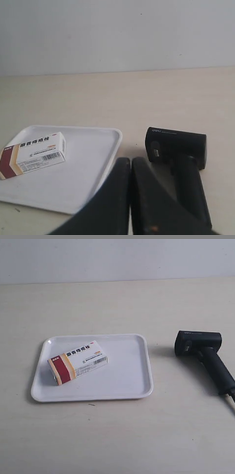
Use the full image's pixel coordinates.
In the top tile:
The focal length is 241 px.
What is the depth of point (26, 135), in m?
0.541
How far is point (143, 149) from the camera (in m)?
0.442
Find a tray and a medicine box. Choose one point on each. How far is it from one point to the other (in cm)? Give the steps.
Tray: at (88, 166), depth ≈ 43.3 cm
Medicine box: at (30, 154), depth ≈ 44.4 cm
Offset across the image ≈ 10.9 cm
Depth offset = 44.4 - 43.3 = 1.1 cm
Distance = √(offset across the image² + depth offset²) = √(10.9² + 1.1²) = 11.0 cm
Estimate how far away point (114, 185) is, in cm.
8.8
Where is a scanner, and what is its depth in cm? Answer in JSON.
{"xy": [179, 156], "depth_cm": 36.2}
